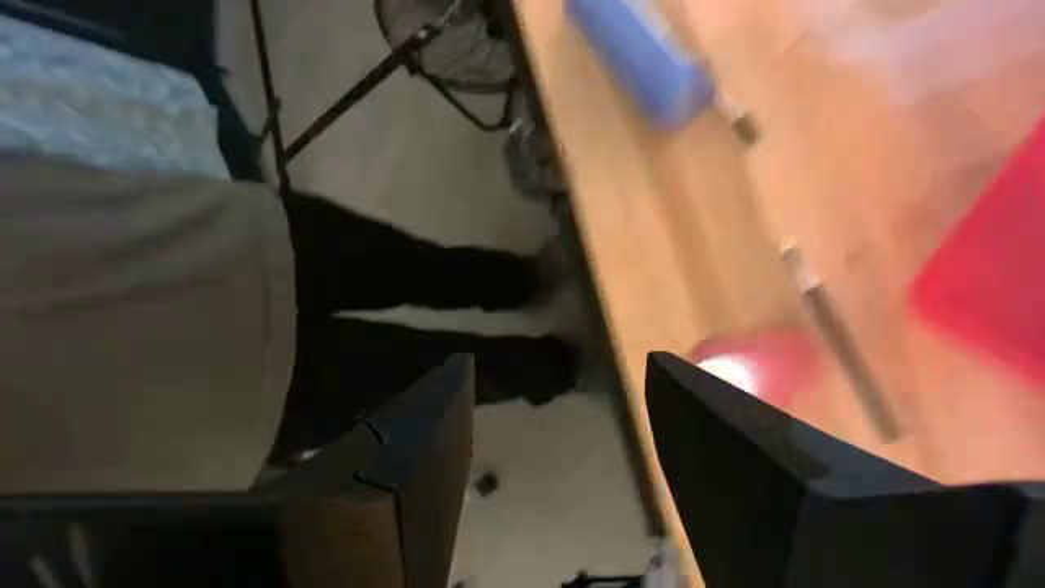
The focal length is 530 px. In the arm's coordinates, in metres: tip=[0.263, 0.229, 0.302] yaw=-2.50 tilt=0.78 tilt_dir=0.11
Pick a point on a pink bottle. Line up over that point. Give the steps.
Pink bottle: at (743, 368)
Going straight down, the gripper lands at: (843, 322)
Error right in the picture ~ -0.019 m
Error up in the picture ~ -0.017 m
Picture right, in the arm's axes = (cos(yaw), sin(yaw)) = (cos(-2.50), sin(-2.50)) = (-0.801, -0.598)
Picture up, in the arm's axes = (-sin(yaw), cos(yaw)) = (0.598, -0.801)
Move = error right * picture right + error up * picture up = -0.019 * (-0.801, -0.598) + (-0.017) * (0.598, -0.801) = (0.005, 0.025) m
New position = tip + move = (0.263, 0.229) + (0.005, 0.025) = (0.268, 0.254) m
Distance to move = sqrt(0.005**2 + 0.025**2) = 0.025 m
Lined up before moving (within 0.02 m)? 0.025 >= 0.02, so no
